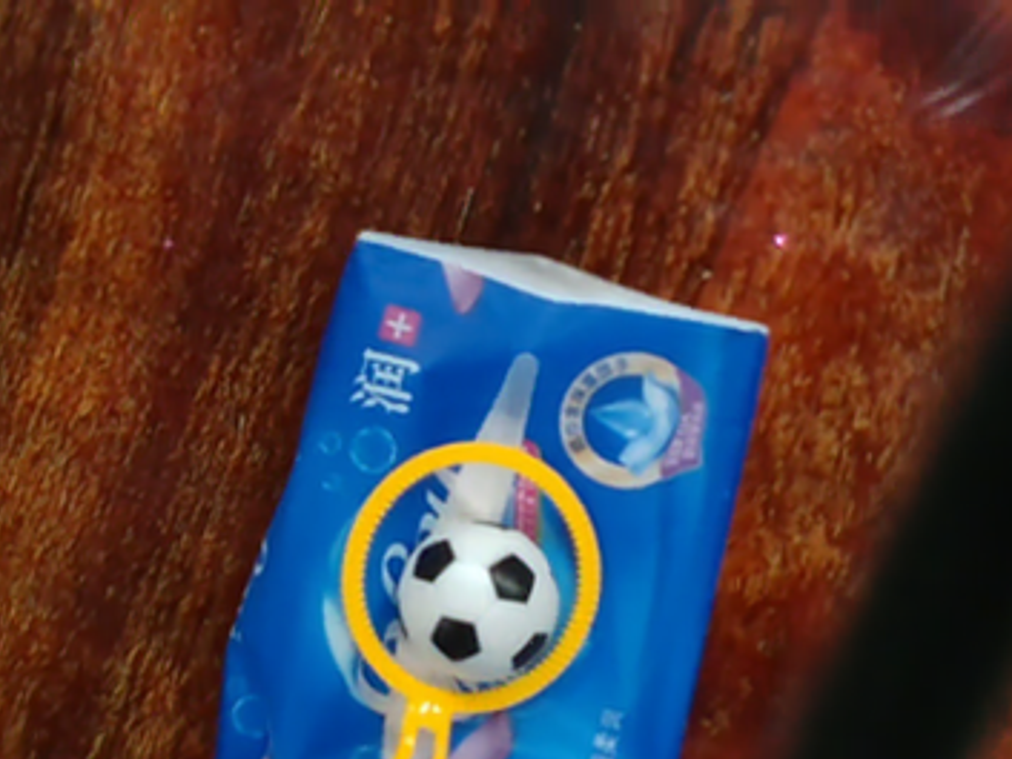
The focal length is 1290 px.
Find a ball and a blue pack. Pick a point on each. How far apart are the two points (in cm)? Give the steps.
Ball: pixel (480, 591), depth: about 27.2 cm
Blue pack: pixel (474, 330), depth: about 28.8 cm
Difference in the image plane: about 5.7 cm
Depth difference = 28.8 - 27.2 = 1.6 cm
Straight-line distance = sqrt(difference in the image plane^2 + depth difference^2) = sqrt(5.7^2 + 1.6^2) = 5.9 cm
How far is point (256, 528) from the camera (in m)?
0.332
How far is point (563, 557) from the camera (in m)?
0.288
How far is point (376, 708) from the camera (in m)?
0.286
